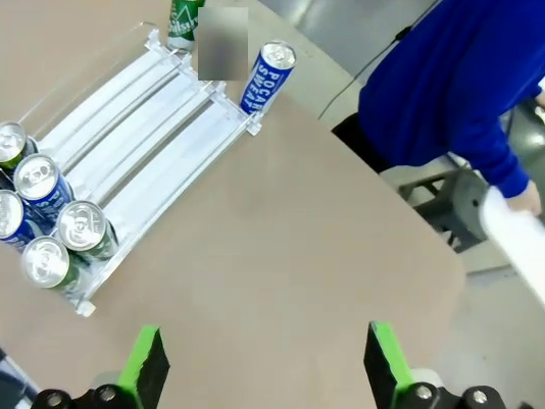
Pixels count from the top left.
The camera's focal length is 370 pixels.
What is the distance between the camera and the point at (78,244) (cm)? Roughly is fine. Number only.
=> 32
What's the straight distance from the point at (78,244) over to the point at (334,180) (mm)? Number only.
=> 404
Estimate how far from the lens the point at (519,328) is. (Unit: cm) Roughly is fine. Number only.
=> 178
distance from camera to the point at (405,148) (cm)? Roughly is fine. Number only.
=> 88
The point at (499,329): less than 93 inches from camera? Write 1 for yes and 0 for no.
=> 1
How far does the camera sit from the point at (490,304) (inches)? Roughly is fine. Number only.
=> 69
